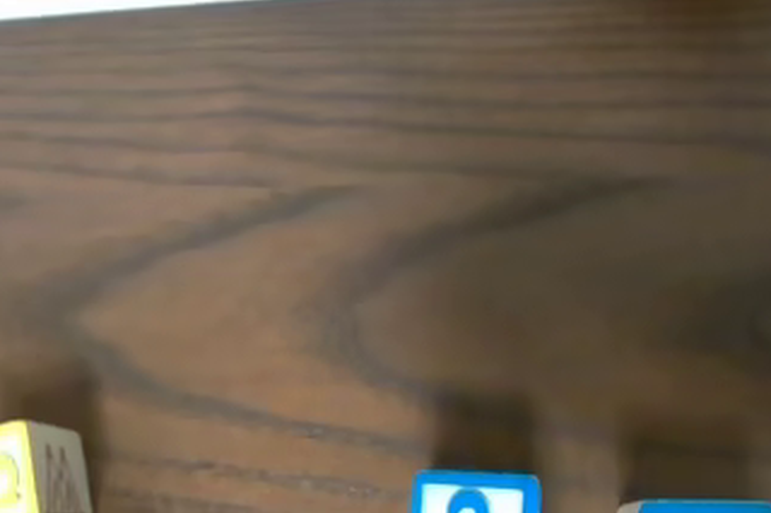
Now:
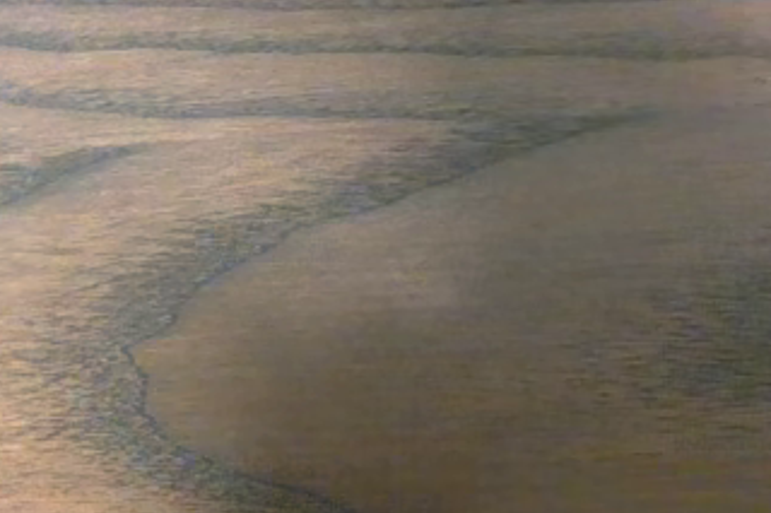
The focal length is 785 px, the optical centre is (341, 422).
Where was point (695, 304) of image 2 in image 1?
[683, 296]
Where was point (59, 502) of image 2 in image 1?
[305, 389]
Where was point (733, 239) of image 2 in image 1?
[711, 258]
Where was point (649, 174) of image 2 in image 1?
[663, 216]
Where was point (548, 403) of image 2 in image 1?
[589, 349]
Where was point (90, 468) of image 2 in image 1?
[323, 372]
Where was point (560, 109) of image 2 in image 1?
[612, 174]
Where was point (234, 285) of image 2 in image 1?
[410, 272]
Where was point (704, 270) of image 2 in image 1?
[691, 276]
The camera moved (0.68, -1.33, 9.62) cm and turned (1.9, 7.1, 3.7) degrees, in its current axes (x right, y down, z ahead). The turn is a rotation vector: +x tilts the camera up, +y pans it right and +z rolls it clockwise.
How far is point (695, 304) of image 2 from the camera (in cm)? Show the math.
Match in image 1: (683, 296)
Lens distortion: small
Without the rotation = (683, 296) rotated by (-1.9, -7.1, -3.7) degrees = (564, 310)
Parallax in x = 564 - 695 = -131 px
Pixels from centre = 564 - 341 = 223 px
Depth = (focal length × move right - pixels from centre × move ahead) / parallax = (785 × 0.68 - 223 × 9.62) / (-131) = (533.8 - 2145.26) / (-131) = -1611.46 / (-131) = 12.3 cm
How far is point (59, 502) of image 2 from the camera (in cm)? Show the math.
Match in image 1: (305, 389)
Lens distortion: small
Without the rotation = (305, 389) rotated by (-1.9, -7.1, -3.7) degrees = (205, 420)
Parallax in x = 205 - 59 = 146 px
Pixels from centre = 205 - 341 = -136 px
Depth = (focal length × move right - pixels from centre × move ahead) / parallax = (785 × 0.68 - (-136) × 9.62) / 146 = (533.8 - (-1308.32)) / 146 = 1842.12 / 146 = 12.6 cm
